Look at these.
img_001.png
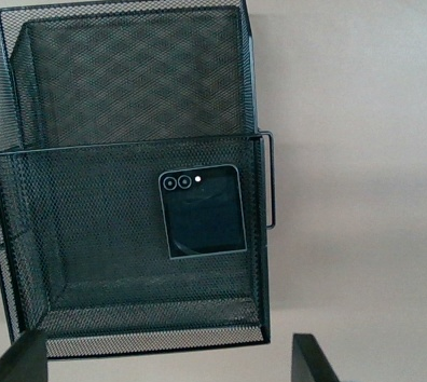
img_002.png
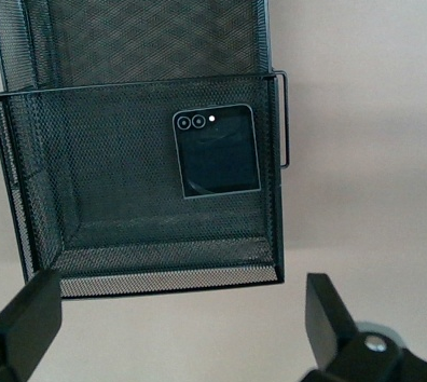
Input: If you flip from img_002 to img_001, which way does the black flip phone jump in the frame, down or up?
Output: down
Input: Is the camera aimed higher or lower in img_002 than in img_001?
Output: lower
